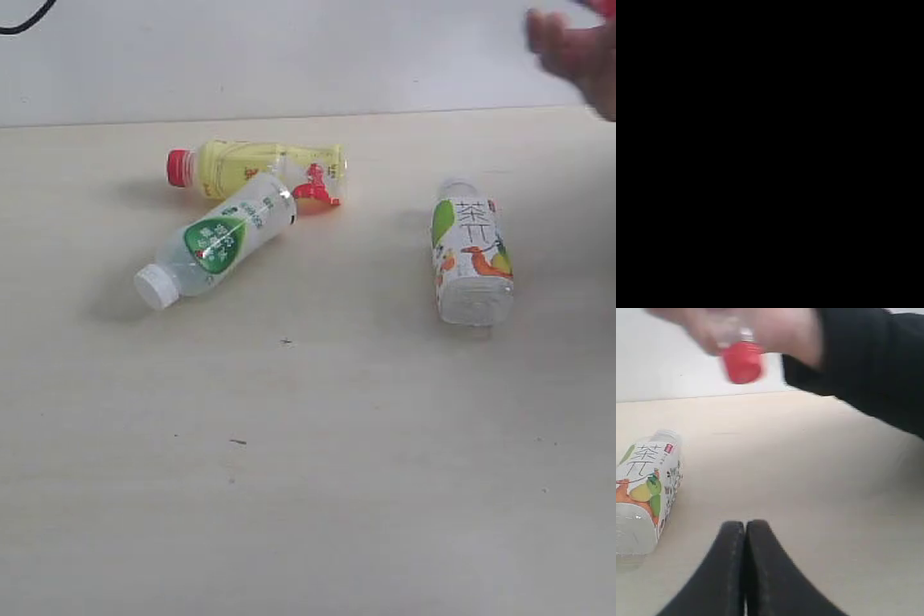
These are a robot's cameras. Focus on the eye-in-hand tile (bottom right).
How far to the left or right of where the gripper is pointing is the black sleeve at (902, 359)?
right by 13.9 cm

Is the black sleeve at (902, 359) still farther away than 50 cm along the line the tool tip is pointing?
no

